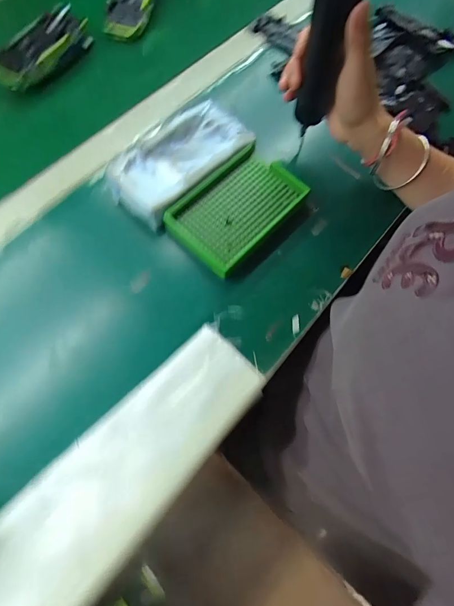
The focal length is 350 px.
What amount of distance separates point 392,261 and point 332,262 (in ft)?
0.442

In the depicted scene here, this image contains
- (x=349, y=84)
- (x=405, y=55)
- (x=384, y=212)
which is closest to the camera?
(x=349, y=84)

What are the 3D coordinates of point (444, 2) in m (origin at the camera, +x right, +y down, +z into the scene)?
(0.412, -0.571, 0.642)

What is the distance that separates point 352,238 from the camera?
391 mm

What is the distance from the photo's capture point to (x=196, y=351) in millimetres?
336

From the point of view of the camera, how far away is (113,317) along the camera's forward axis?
55.0 centimetres

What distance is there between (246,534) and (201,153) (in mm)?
516

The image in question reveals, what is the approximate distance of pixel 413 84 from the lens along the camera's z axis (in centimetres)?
45.5

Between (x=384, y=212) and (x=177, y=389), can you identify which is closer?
(x=177, y=389)

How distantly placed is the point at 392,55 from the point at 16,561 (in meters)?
0.687

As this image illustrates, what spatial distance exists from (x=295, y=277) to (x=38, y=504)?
309mm

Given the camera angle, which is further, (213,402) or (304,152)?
(304,152)

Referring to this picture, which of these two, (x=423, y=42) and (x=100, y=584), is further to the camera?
(x=423, y=42)

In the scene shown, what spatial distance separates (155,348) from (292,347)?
31.9 cm

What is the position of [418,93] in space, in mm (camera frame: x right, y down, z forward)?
(250, -274, 445)

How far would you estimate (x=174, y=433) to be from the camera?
1.024ft

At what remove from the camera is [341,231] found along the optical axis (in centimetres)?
39.6

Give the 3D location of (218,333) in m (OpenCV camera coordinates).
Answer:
(-0.008, 0.030, 0.344)

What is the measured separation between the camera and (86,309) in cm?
51.9

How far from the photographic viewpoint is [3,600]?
0.260 m

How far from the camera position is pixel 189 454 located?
0.308 m

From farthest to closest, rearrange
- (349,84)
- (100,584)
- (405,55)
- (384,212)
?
(405,55) → (384,212) → (349,84) → (100,584)

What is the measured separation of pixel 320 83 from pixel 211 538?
571mm
